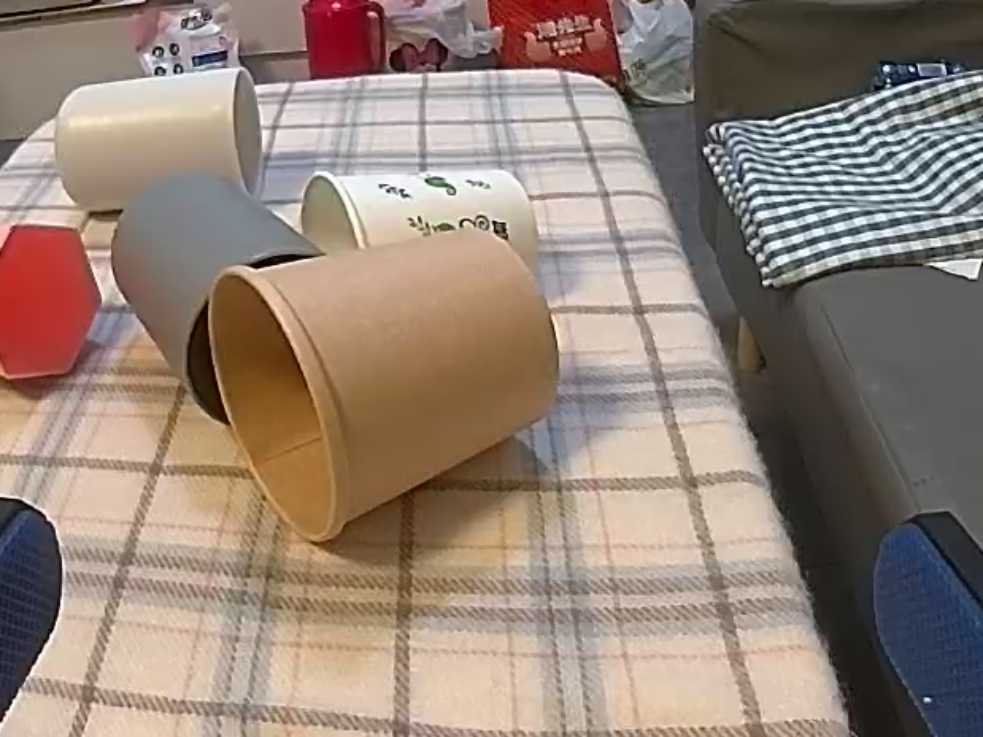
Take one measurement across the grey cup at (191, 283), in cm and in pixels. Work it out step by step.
Physical size ~ 6.9 cm
Edges: (157, 345), (244, 190)
Size in the image = sqrt((244 - 157)**2 + (345 - 190)**2) = 178 px
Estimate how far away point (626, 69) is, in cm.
193.3
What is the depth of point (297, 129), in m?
0.606
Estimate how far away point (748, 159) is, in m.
0.940
